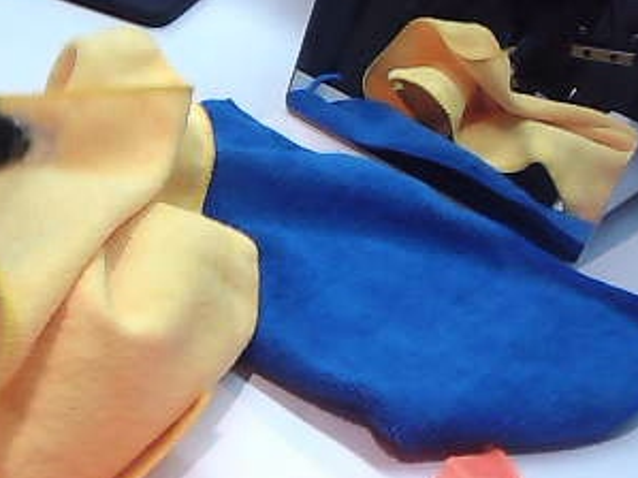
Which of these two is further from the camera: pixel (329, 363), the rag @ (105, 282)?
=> pixel (329, 363)
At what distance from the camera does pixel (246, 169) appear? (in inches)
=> 19.2 in
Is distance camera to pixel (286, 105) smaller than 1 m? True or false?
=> true
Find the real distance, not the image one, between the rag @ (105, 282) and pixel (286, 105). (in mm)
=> 267 mm
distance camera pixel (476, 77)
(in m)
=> 0.528 m
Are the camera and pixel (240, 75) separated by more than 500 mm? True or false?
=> true
